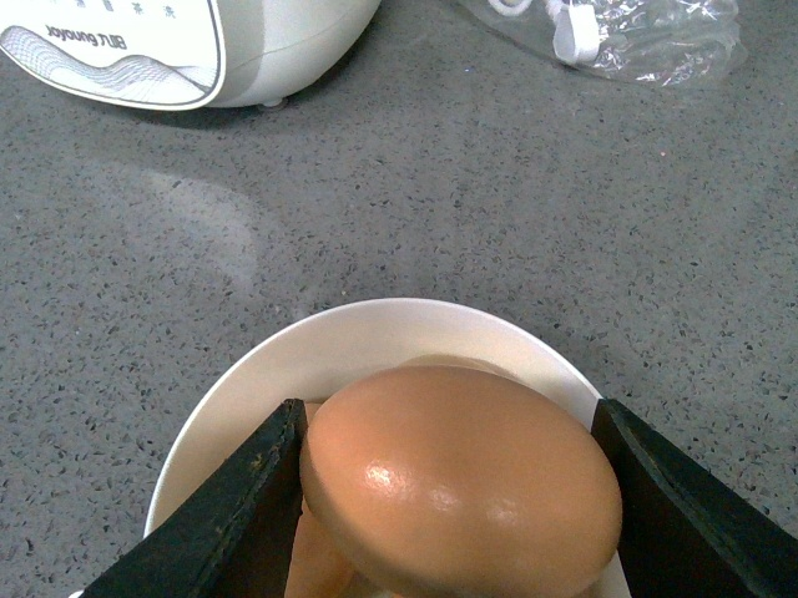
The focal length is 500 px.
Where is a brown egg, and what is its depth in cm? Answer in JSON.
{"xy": [453, 482], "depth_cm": 7.6}
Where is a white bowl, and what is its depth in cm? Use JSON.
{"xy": [344, 343], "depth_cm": 15.0}
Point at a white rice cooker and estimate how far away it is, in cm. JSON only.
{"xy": [156, 55], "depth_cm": 23.4}
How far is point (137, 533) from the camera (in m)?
0.156
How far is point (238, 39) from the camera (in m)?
0.226
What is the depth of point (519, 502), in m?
0.074
